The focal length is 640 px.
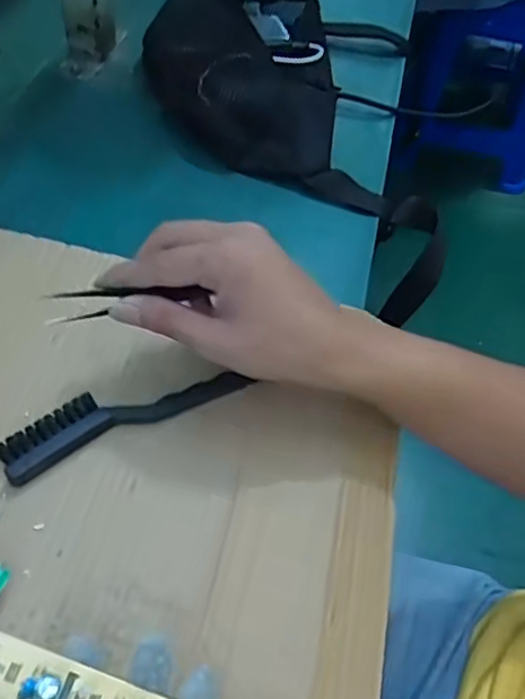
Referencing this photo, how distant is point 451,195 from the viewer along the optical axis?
1.55m

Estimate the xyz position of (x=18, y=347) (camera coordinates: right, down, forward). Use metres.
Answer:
(-0.161, -0.001, 0.422)

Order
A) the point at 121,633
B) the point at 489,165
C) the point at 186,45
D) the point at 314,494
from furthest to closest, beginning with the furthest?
1. the point at 489,165
2. the point at 186,45
3. the point at 314,494
4. the point at 121,633

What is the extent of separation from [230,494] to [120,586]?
0.243ft

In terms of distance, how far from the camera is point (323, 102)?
58.2 cm

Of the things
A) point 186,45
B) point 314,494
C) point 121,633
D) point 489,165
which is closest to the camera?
point 121,633

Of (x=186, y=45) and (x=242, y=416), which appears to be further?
(x=186, y=45)

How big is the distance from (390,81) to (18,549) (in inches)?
22.47

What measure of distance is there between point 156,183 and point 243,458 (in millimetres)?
267

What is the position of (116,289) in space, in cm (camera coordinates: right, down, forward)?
(-8.4, -3.5, 36.7)

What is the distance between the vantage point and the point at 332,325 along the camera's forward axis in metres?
0.36

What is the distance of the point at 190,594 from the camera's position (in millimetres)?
344

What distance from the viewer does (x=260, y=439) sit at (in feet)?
1.27

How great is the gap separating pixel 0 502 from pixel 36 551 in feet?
0.11

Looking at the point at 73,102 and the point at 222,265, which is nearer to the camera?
the point at 222,265

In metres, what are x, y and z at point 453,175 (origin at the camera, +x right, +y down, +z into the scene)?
(0.451, -0.413, 1.503)

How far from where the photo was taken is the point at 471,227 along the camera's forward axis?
159.5cm

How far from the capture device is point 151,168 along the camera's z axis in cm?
53.9

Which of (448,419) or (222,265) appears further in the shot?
(448,419)

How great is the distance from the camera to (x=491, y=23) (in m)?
1.28

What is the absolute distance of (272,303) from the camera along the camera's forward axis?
34.4 cm

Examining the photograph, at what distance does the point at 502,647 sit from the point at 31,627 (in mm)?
319

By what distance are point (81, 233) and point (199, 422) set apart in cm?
20.8
